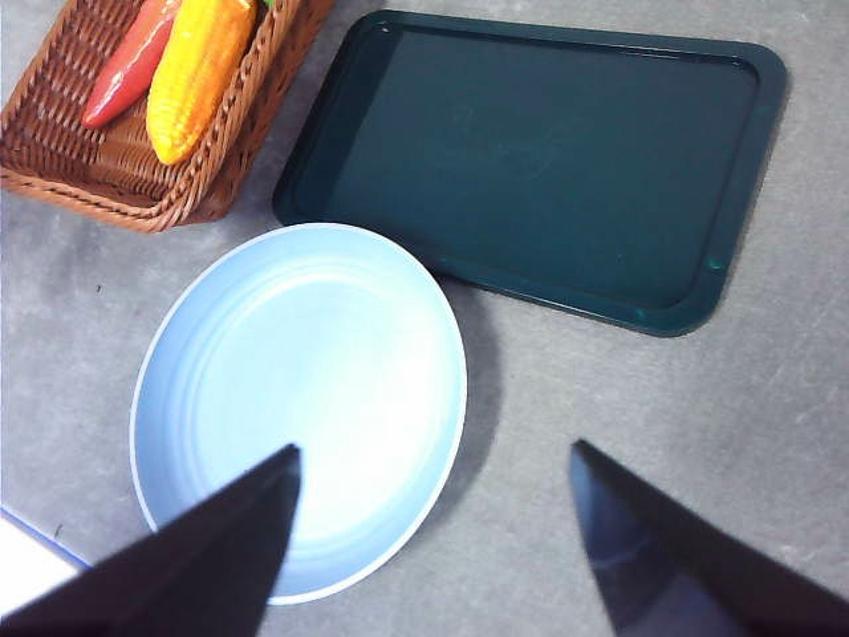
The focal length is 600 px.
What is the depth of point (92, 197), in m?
0.357
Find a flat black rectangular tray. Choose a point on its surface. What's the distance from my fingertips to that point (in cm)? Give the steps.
Where the fingertips would meet: at (439, 460), depth ≈ 12.3 cm
Flat black rectangular tray: at (531, 167), depth ≈ 33.3 cm
Ahead = object depth - fingertip depth = 33.3 - 12.3 = 21.0 cm
Right of the fingertips ≈ 5.3 cm
Down from the fingertips ≈ -11.3 cm
Distance = √(ahead² + right² + down²) = √(21.0² + 5.3² + (-11.3)²) = 24.4 cm
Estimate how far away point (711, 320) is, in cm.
28.3
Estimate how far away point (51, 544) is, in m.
0.364
